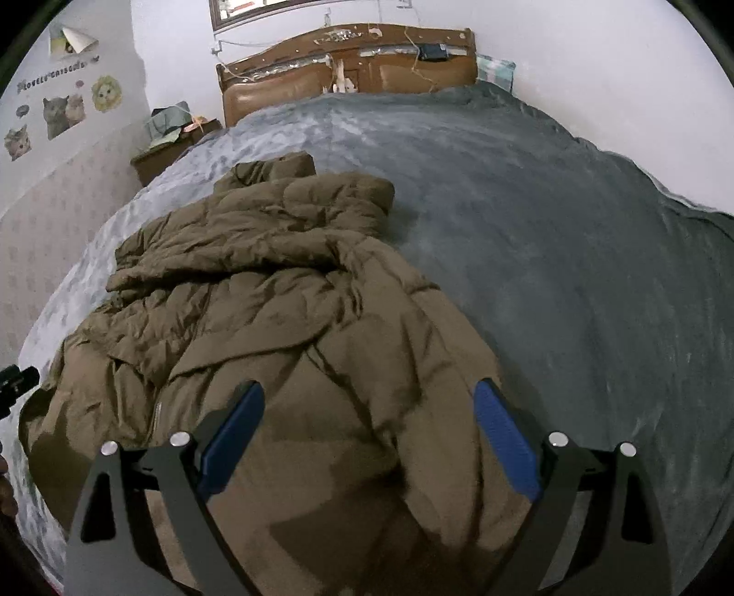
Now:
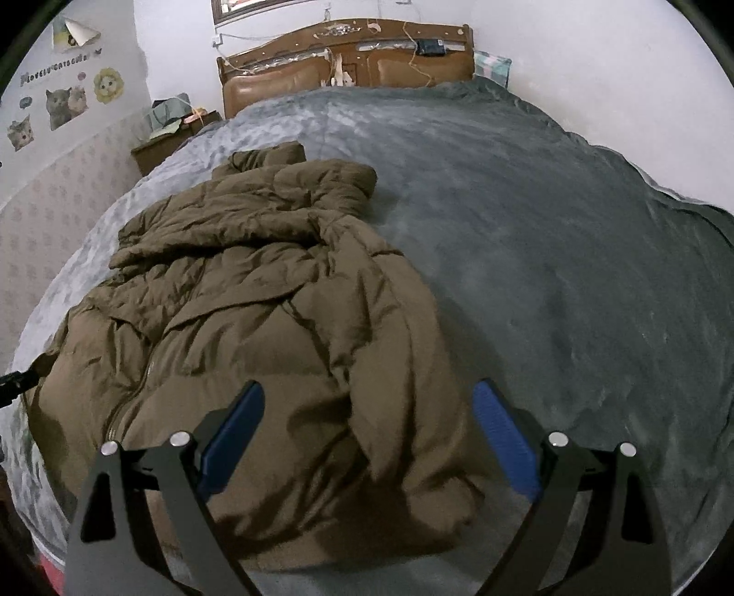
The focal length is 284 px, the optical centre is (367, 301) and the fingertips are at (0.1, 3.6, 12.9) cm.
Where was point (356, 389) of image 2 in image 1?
[408, 459]
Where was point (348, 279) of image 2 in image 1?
[385, 324]
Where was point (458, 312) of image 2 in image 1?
[495, 347]
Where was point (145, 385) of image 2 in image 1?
[152, 438]
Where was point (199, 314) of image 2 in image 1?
[210, 362]
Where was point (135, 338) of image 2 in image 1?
[136, 382]
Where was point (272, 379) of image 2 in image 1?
[307, 447]
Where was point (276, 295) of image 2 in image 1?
[300, 341]
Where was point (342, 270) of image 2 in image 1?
[376, 311]
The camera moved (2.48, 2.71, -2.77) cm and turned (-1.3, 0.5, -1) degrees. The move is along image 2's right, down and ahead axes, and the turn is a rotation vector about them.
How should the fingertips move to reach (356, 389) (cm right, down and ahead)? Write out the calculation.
Match in image 1: (408, 459)
Lens distortion: too large to triangulate
Depth by eye ≈ 14.9 cm
Right of the camera = (x - centre x) × depth / focal length = (356 - 367) × 14.9 / 284 = -0.6 cm
Down from the camera = (y - centre y) × depth / focal length = (389 - 301) × 14.9 / 284 = 4.6 cm
From the fingertips = (right, down, depth) - fingertips = (-0.6, 4.6, 14.9) - (0.1, 3.6, 12.9) = (-0.7, 1.0, 2.0) cm
Between the fingers? no
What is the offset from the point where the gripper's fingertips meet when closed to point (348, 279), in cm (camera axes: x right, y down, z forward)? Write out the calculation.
Match in image 1: (385, 324)
Lens distortion: small
With the camera's turn undone = (385, 324) rotated by (1.3, -0.5, 1) degrees = (382, 318)
Disparity in y = 318 - 279 = 39 px
Pixels from centre = 318 - 301 = 17 px
Depth = (focal length × move down - pixels from centre × move ahead) / disparity = (284 × 2.71 - 17 × (-2.77)) / 39 = (769.64 - (-47.09)) / 39 = 816.73 / 39 = 20.9 cm
Right of the camera = (x - centre x) × depth / focal length = (348 - 367) × 20.9 / 284 = -1.4 cm
Down from the camera = (y - centre y) × depth / focal length = (279 - 301) × 20.9 / 284 = -1.6 cm
From the fingertips = (right, down, depth) - fingertips = (-1.4, -1.6, 20.9) - (0.1, 3.6, 12.9) = (-1.5, -5.2, 8.0) cm
Between the fingers? no
